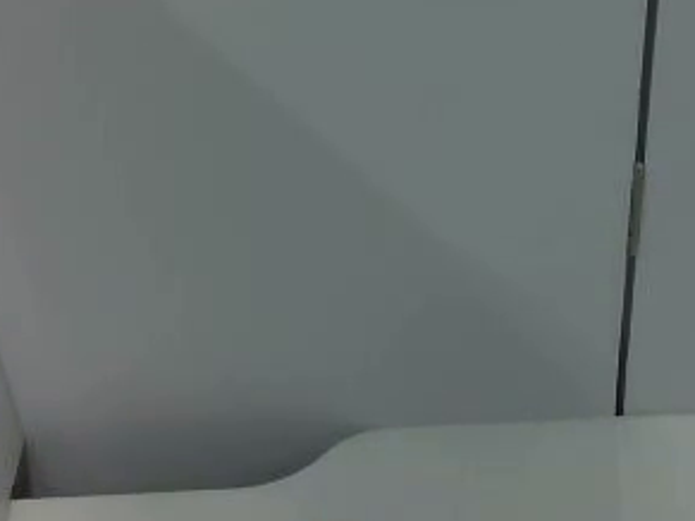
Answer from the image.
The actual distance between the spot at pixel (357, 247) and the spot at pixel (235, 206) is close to 2.0 inches.
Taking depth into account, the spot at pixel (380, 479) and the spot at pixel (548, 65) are 8.2 inches apart.
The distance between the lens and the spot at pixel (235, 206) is 21.9 inches.
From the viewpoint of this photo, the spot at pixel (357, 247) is 22.4 inches away.
